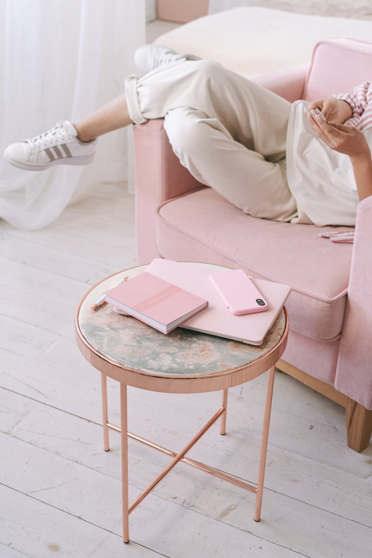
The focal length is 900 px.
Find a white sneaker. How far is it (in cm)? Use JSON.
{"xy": [50, 149], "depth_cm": 257.5}
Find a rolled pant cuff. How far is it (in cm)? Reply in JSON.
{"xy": [133, 100], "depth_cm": 236.9}
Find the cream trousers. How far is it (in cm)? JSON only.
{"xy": [221, 132], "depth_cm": 226.5}
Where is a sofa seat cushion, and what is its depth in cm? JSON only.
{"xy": [263, 254], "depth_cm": 213.3}
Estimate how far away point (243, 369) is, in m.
1.71
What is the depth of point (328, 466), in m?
2.07
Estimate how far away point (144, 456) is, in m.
2.09
